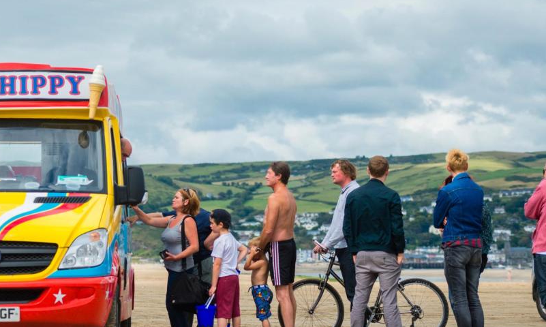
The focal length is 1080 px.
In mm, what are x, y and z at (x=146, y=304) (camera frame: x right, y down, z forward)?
(-3280, 3660, 28154)

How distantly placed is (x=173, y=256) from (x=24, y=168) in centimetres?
269

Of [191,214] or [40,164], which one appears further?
[191,214]

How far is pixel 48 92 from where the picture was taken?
11.9 m

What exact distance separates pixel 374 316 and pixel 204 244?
2360mm

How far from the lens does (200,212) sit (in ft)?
47.4

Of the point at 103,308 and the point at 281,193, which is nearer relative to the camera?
the point at 103,308

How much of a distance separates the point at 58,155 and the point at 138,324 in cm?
842

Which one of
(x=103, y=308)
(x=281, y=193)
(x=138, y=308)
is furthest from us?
(x=138, y=308)

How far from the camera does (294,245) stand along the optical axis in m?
13.7

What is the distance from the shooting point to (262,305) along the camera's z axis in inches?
542

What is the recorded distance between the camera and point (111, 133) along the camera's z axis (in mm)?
12258

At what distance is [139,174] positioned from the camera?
11.8m

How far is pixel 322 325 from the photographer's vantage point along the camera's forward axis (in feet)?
46.8

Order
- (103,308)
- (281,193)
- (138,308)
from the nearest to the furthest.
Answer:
(103,308)
(281,193)
(138,308)

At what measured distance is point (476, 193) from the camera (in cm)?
1258

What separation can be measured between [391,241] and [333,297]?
1.94 m

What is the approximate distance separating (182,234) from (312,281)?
1.83 meters

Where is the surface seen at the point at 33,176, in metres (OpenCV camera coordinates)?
(-2.61, 0.14, 11.69)

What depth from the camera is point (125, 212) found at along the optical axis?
519 inches

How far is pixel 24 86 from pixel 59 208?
1608 mm

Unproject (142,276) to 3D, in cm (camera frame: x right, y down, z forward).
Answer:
(-779, 679, 6472)

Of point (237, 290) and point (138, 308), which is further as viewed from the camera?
point (138, 308)
